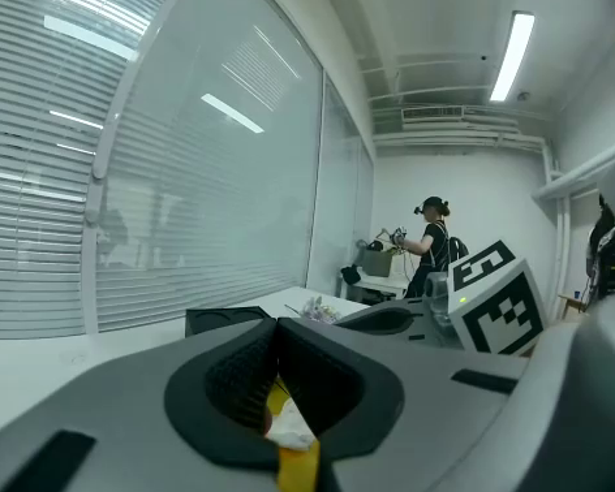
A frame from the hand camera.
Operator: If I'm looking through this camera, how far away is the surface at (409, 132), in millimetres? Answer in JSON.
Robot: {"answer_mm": 2420}
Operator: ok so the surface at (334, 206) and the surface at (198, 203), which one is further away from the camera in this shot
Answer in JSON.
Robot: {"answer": "surface at (334, 206)"}
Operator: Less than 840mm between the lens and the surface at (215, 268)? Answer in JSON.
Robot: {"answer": true}
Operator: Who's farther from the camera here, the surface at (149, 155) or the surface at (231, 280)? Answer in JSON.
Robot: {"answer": "surface at (231, 280)"}
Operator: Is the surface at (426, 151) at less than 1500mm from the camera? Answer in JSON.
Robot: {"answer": false}
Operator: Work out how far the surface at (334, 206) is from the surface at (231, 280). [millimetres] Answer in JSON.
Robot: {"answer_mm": 1036}
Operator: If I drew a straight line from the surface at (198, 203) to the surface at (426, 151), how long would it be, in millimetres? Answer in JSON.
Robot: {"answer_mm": 3378}
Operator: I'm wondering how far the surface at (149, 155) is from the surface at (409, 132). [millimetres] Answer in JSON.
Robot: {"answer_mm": 3091}
